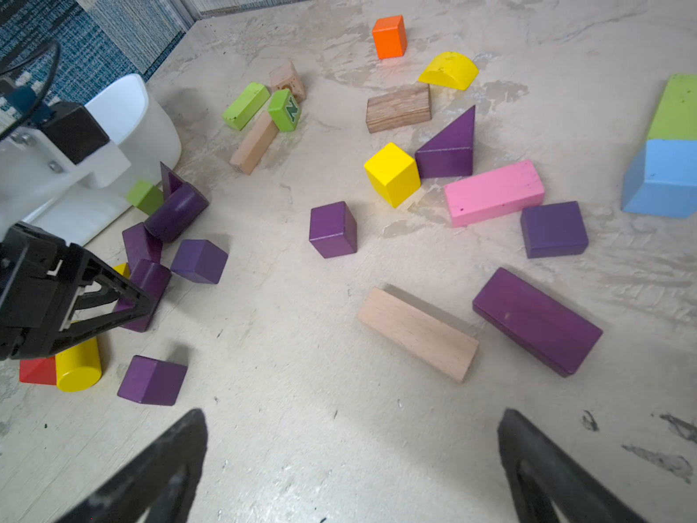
(1) In the picture, if the purple bricks at pixel x=333, y=230 slid a little to the left, would the sideways gap between the purple bricks at pixel x=333, y=230 and the wedge at pixel x=448, y=147 widen?
Solution: yes
(2) After releasing the long bar at pixel x=535, y=321, which way in the camera image should the wrist move to get to the purple bricks at pixel x=333, y=230, left or right?
Solution: left
(3) If you push the wedge at pixel x=448, y=147 sideways from its right side, as seen from the camera, does it move away from the gripper or toward the gripper?
Solution: toward the gripper
